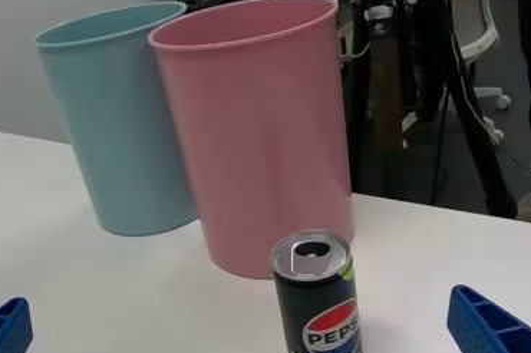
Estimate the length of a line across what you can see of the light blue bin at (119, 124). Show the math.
Physical span ~ 26.0 cm
Edges: (109, 12), (122, 234)
Span in pixels = sqrt((122 - 109)**2 + (234 - 12)**2) = 222 px
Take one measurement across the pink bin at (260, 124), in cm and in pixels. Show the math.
Physical span ~ 14.3 cm
Edges: (184, 158), (343, 113)
Span in pixels = sqrt((343 - 184)**2 + (158 - 113)**2) = 165 px
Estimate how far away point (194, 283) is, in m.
0.523
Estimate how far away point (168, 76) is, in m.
0.458
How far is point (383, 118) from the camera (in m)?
0.899
